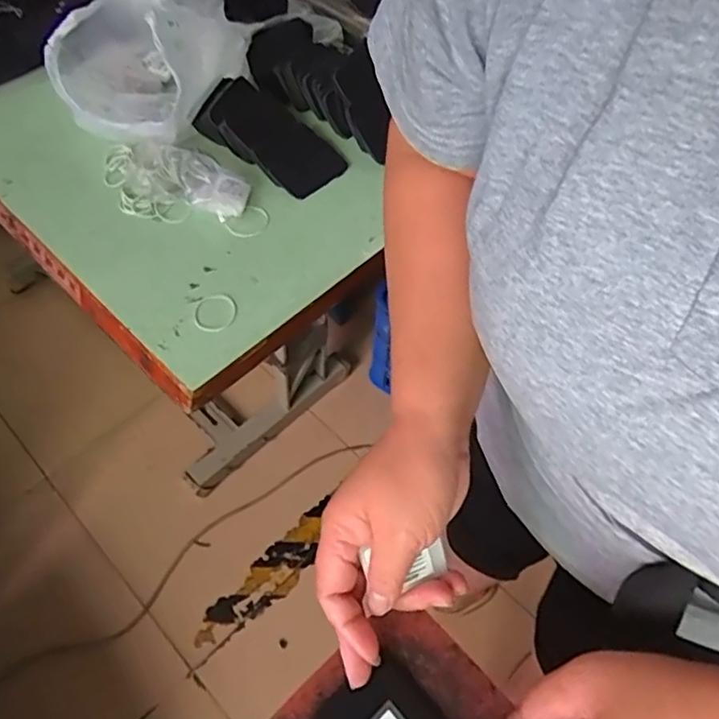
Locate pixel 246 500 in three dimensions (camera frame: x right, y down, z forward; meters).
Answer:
(-0.228, 0.283, 1.230)

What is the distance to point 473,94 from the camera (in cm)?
28.1

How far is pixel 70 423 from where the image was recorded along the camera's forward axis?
118.4 centimetres

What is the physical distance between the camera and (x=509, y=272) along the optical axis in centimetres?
26.6

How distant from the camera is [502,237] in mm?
274

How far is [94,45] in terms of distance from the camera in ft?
2.417

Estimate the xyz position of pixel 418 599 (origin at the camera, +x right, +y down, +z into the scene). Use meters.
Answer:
(0.033, 0.134, 0.349)

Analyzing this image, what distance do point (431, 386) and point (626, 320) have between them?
138 millimetres

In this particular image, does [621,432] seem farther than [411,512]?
No

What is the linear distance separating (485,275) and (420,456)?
103 mm

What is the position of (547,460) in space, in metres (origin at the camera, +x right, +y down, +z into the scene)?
(0.112, 0.060, 0.368)

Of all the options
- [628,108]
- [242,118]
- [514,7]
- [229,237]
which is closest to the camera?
[628,108]

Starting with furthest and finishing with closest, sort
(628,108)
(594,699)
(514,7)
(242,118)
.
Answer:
(242,118)
(594,699)
(514,7)
(628,108)

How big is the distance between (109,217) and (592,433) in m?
0.578

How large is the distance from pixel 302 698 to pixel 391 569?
101mm

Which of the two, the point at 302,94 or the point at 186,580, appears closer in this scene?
the point at 302,94

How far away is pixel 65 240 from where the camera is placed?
624 mm

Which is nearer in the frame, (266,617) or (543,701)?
(543,701)

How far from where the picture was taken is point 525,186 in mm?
255

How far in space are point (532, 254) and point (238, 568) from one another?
1054 mm

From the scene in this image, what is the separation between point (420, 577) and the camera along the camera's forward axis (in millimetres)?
358

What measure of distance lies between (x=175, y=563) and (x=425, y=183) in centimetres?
99.8

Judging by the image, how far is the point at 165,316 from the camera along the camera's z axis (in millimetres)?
586
